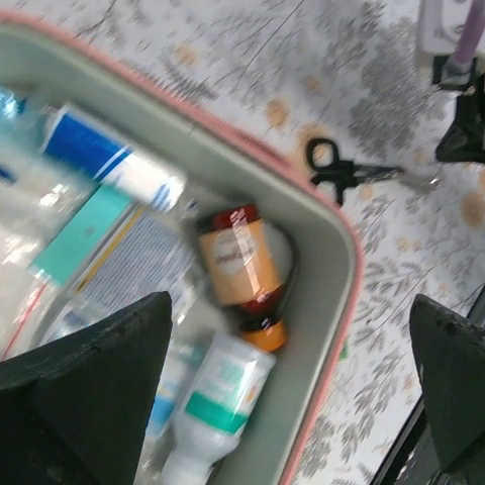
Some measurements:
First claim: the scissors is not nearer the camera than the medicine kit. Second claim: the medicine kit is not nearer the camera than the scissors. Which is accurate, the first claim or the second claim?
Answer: The first claim
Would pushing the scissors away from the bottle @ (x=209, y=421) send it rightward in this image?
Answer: Yes
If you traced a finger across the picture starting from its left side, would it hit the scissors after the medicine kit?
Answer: Yes
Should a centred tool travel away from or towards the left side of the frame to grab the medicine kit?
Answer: Towards
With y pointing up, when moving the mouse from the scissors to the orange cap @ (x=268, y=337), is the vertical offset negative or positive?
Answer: Negative
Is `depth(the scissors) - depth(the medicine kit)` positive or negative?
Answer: Positive
